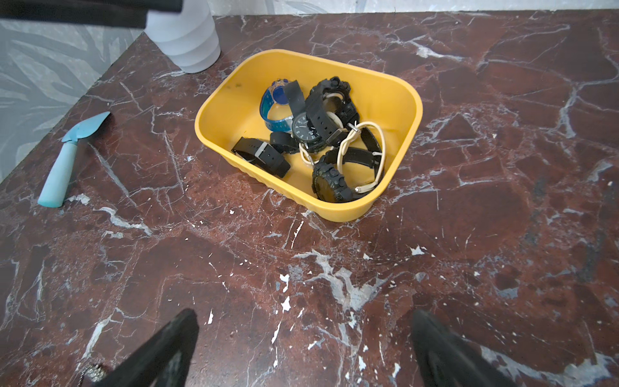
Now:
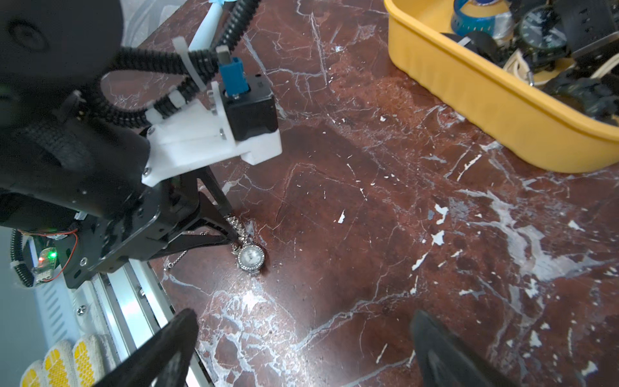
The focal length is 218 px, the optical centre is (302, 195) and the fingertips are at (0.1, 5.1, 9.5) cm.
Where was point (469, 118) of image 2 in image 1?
[287, 197]
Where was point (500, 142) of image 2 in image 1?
[310, 210]
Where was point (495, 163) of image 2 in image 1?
[313, 225]
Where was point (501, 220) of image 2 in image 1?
[324, 270]
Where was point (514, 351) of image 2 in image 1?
[351, 381]
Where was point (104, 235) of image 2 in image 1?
out of view
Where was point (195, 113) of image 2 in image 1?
out of view
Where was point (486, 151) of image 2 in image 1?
[305, 216]
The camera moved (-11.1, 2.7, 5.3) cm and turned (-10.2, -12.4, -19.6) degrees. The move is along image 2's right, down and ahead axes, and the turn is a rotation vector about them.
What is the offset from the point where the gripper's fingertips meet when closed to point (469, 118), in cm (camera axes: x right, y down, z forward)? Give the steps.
Match in image 1: (287, 197)
Lens distortion: small
Without the rotation = (287, 197) rotated by (10.2, 12.4, 19.6) degrees = (341, 161)
Disparity in x = 341 - 469 = -128 px
Pixels from centre = 341 - 302 = 39 px
Depth = (focal length × move right - pixels from centre × move ahead) / disparity = (218 × (-11.1) - 39 × 5.3) / (-128) = (-2419.8 - 206.7) / (-128) = -2626.5 / (-128) = 20.5 cm
Right of the camera ≈ 15.8 cm
Down from the camera ≈ -6.8 cm
From the fingertips = (right, down, depth) - fingertips = (15.8, -6.8, 20.5) - (0.1, 5.1, 9.5) = (15.7, -11.9, 11.0) cm
Would the fingertips close on that exact spot? no
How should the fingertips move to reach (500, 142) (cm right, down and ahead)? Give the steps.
Match in image 1: (310, 210)
Lens distortion: small
Without the rotation = (310, 210) rotated by (10.2, 12.4, 19.6) degrees = (359, 182)
Disparity in x = 359 - 500 = -141 px
Pixels from centre = 359 - 302 = 57 px
Depth = (focal length × move right - pixels from centre × move ahead) / disparity = (218 × (-11.1) - 57 × 5.3) / (-141) = (-2419.8 - 302.1) / (-141) = -2721.9 / (-141) = 19.3 cm
Right of the camera ≈ 17.6 cm
Down from the camera ≈ -4.4 cm
From the fingertips = (right, down, depth) - fingertips = (17.6, -4.4, 19.3) - (0.1, 5.1, 9.5) = (17.5, -9.5, 9.8) cm
Would the fingertips close on that exact spot? no
